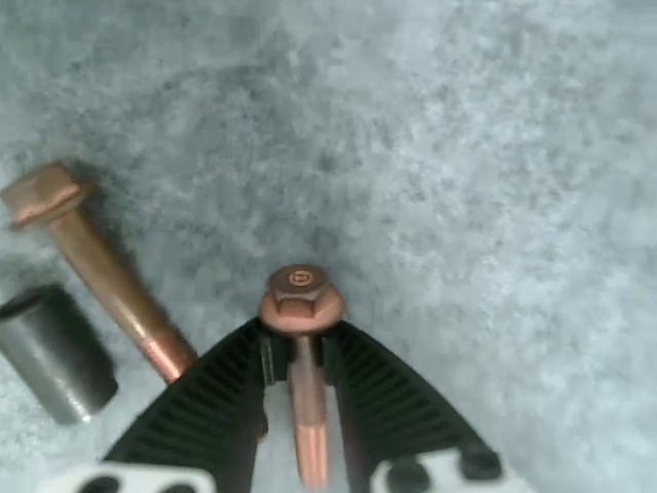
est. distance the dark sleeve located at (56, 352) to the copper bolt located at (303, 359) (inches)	2.4
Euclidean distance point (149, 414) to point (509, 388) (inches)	4.2
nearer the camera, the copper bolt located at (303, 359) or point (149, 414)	point (149, 414)
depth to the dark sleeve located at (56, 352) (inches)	4.5
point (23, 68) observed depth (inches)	4.0
